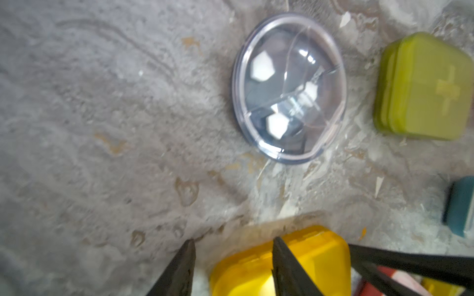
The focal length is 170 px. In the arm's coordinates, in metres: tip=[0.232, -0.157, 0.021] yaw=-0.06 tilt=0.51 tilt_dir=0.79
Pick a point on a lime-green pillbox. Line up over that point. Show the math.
Lime-green pillbox: pixel (423, 87)
Spot straight below the gripper: (227, 235)
Gap right in the image ≈ 0.146 m
Gap up in the image ≈ 0.091 m
Image right, in the arm's axes = (cos(yaw), sin(yaw)) = (cos(-0.06), sin(-0.06)) = (0.998, -0.060)
Image up, in the arm's axes = (-sin(yaw), cos(yaw)) = (0.060, 0.998)
Move = gap right * image right + gap up * image up = 0.146 * (0.998, -0.060) + 0.091 * (0.060, 0.998) = (0.151, 0.082) m
New position = tip + move = (0.232, -0.157) + (0.151, 0.082) = (0.383, -0.075) m
Distance to move = sqrt(0.151^2 + 0.082^2) = 0.172 m
Lined up before the move (within 0.02 m)? 0.172 >= 0.02, so no
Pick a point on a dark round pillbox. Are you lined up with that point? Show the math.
Dark round pillbox: pixel (287, 87)
Spot straight below the gripper: (227, 235)
Gap right in the image ≈ 0.034 m
Gap up in the image ≈ 0.084 m
Image right, in the arm's axes = (cos(yaw), sin(yaw)) = (cos(-0.06), sin(-0.06)) = (0.998, -0.060)
Image up, in the arm's axes = (-sin(yaw), cos(yaw)) = (0.060, 0.998)
Move = gap right * image right + gap up * image up = 0.034 * (0.998, -0.060) + 0.084 * (0.060, 0.998) = (0.039, 0.082) m
New position = tip + move = (0.232, -0.157) + (0.039, 0.082) = (0.271, -0.075) m
Distance to move = sqrt(0.039^2 + 0.082^2) = 0.091 m
Lined up (within 0.02 m)? 0.091 >= 0.02, so no
